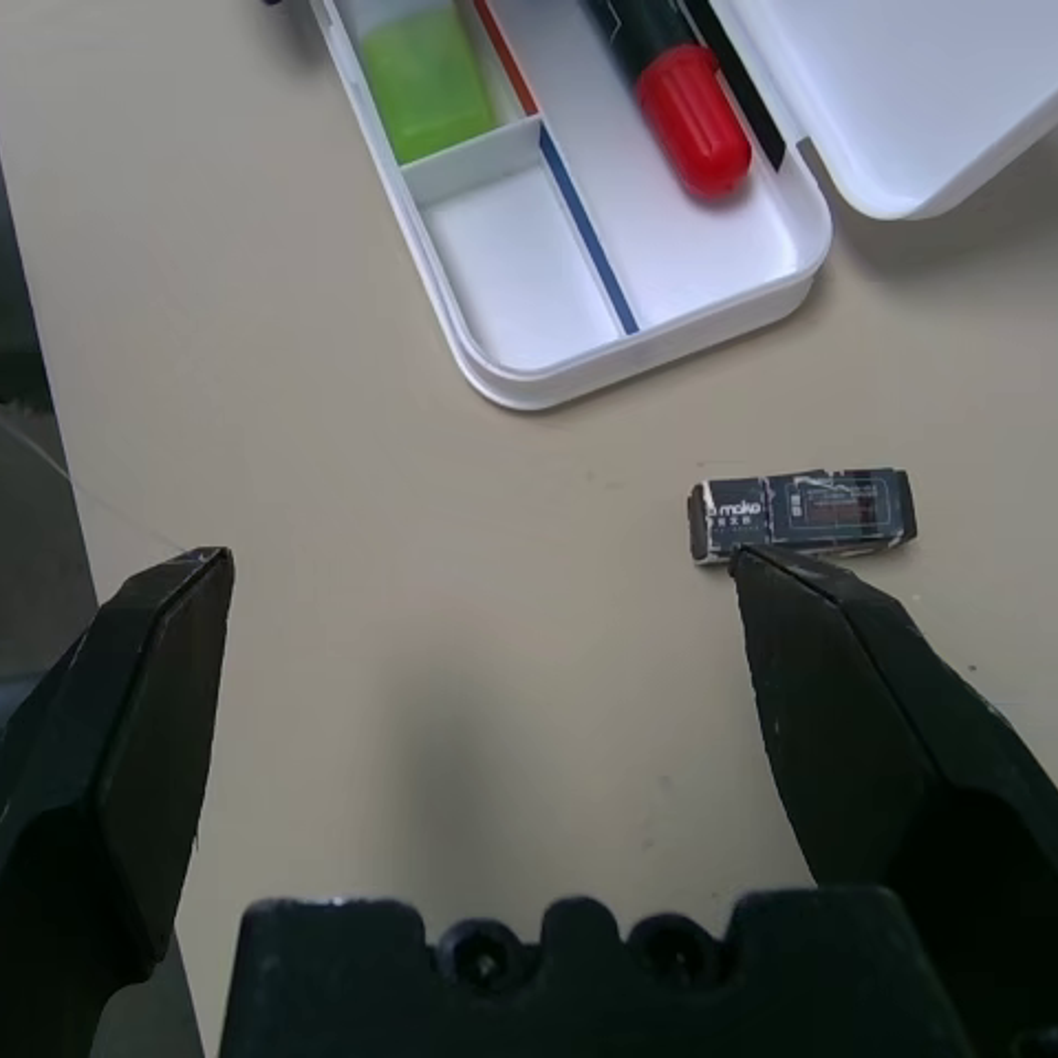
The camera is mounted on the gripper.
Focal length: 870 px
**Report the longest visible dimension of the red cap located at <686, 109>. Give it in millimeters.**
Around 36 mm, longest side.

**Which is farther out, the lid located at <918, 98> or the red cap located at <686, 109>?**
Probably the red cap.

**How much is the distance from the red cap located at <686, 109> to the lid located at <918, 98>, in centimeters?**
4.8 cm

